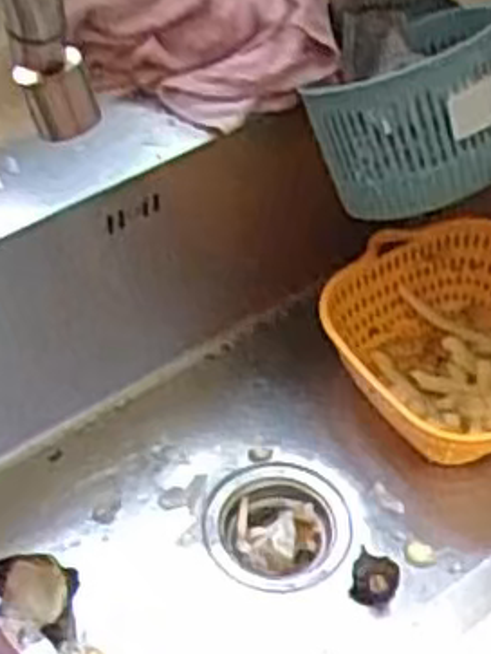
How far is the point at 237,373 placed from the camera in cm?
92.1

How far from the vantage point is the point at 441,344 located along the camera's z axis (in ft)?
3.09

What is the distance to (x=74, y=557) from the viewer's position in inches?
31.66

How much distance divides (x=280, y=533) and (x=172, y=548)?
0.09 metres

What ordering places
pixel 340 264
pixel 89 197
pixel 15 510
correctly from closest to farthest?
1. pixel 89 197
2. pixel 15 510
3. pixel 340 264

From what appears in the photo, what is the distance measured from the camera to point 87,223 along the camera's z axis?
76.1cm

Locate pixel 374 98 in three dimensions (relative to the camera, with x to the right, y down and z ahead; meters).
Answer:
(0.085, -0.150, 0.763)

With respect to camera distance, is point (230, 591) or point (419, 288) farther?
point (419, 288)

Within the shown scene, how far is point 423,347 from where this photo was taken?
37.09 inches

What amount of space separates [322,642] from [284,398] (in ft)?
0.69

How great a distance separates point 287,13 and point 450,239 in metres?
0.24

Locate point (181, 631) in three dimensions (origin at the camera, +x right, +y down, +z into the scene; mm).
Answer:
(-45, 214, 788)

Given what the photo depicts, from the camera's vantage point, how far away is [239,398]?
909 mm

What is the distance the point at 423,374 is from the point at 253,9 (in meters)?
0.32

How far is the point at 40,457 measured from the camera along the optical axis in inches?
33.47

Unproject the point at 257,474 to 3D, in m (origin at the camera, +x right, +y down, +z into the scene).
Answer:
(0.009, 0.113, 0.867)

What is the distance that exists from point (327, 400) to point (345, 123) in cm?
24.5

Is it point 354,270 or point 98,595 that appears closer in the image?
point 98,595

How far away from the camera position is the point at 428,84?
76.4cm

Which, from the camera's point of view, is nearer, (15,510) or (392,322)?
(15,510)

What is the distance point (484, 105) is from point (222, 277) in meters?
0.24

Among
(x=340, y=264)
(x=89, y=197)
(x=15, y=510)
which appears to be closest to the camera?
(x=89, y=197)

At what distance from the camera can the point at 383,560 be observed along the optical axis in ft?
2.69
